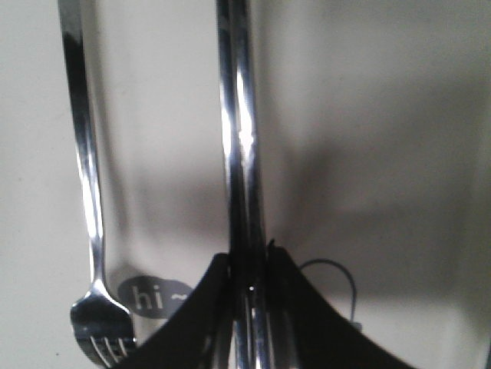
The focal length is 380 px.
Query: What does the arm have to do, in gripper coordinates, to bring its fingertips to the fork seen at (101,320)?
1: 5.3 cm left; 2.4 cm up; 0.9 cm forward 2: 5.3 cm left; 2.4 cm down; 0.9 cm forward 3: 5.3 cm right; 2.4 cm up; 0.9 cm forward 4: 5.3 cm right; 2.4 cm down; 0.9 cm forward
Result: 2
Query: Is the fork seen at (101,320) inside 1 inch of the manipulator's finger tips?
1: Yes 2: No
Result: 2
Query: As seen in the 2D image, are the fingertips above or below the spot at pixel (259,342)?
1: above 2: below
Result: 1
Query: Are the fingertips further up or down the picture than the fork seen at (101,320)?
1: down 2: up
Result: 2
